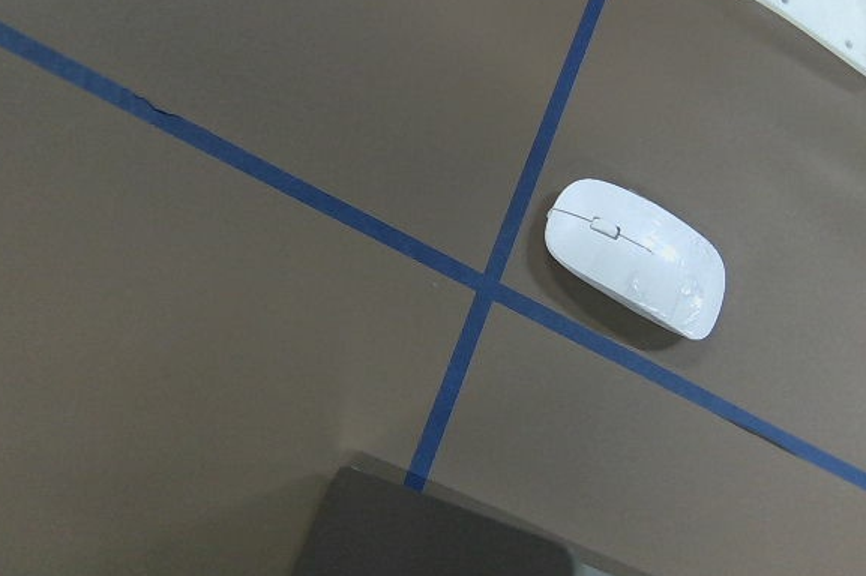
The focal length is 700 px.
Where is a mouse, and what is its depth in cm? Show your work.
Position in the image: (623, 243)
Opposite edges: (554, 205), (722, 301)
Apparent span = sqrt((722 - 554)**2 + (301 - 205)**2) = 193 px
Real span ~ 11.0 cm
Depth = focal length * real span / apparent span = 700 * 11.0 / 193 = 39.9 cm
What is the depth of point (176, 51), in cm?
32.7
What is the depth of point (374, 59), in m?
0.362
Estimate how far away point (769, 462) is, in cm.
39.2
